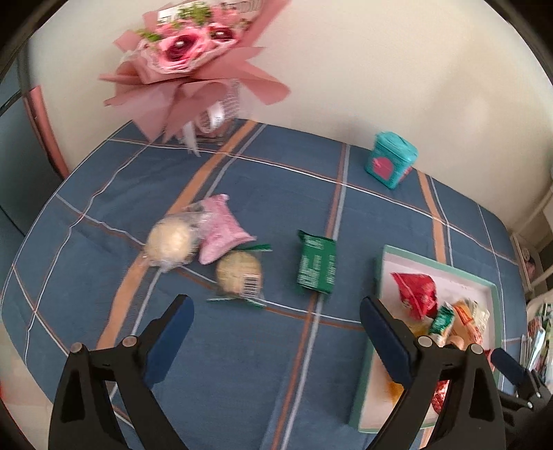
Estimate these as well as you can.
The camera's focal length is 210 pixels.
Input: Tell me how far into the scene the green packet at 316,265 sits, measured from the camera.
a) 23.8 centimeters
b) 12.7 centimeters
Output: a
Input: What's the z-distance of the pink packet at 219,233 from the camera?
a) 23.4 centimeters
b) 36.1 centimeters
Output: a
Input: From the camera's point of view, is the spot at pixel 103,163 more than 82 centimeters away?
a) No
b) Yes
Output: a
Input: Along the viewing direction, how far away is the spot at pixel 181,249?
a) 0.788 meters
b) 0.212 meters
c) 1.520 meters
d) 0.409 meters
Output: b
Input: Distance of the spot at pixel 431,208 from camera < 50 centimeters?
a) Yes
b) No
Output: a
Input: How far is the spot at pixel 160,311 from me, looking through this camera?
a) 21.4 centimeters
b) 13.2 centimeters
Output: a
